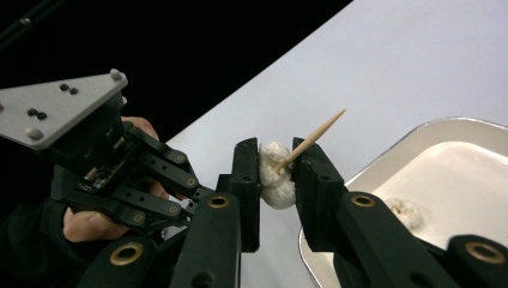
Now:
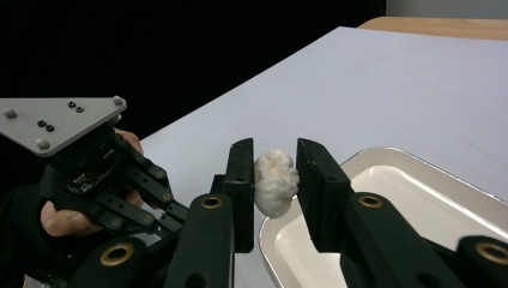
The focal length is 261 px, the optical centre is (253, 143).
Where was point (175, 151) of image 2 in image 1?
[202, 149]
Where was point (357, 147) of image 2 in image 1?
[412, 121]
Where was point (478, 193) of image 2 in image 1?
out of view
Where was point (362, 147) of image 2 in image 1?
[418, 121]
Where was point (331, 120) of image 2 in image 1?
[373, 94]
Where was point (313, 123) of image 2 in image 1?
[351, 99]
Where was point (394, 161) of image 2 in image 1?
[468, 134]
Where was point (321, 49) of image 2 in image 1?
[352, 16]
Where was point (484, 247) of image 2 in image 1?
on the gripper
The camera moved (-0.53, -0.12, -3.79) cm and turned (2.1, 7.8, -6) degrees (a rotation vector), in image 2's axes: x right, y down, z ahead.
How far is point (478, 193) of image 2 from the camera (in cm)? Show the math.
Match in image 1: out of view, so can't triangulate
Depth ≈ 17.6 cm
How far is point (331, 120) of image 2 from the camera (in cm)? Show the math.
Match in image 1: (373, 94)
Lens distortion: small
Corrected for the turn = (373, 94) rotated by (-2.1, -7.8, 6) degrees = (335, 116)
Shift in x = 335 − 331 = 4 px, too small to triangulate
Depth ≈ 32.8 cm
